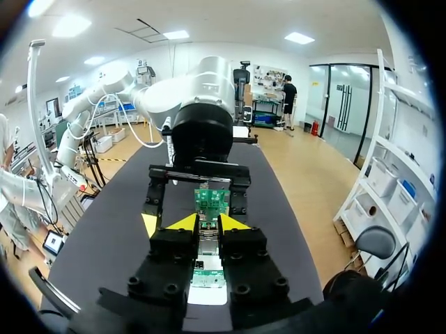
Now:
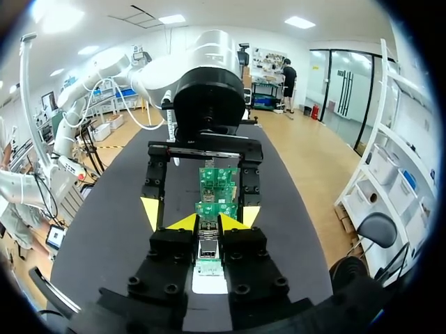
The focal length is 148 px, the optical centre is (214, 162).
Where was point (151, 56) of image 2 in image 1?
[155, 70]
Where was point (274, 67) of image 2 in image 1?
[274, 84]
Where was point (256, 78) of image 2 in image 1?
[257, 96]
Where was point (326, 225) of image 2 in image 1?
[325, 240]
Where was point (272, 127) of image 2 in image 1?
[271, 145]
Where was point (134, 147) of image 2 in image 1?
[135, 163]
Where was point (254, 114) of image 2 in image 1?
[255, 132]
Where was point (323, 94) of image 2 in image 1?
[322, 110]
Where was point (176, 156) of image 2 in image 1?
[174, 178]
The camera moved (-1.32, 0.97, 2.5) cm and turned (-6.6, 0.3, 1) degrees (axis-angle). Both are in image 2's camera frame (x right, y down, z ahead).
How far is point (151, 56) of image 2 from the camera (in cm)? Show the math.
Same point in image 1: (155, 70)
Lens distortion: too large to triangulate
Estimated depth ≈ 303.6 cm
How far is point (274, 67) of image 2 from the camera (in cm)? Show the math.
Same point in image 1: (274, 84)
Lens distortion: too large to triangulate
Estimated depth ≈ 320.8 cm
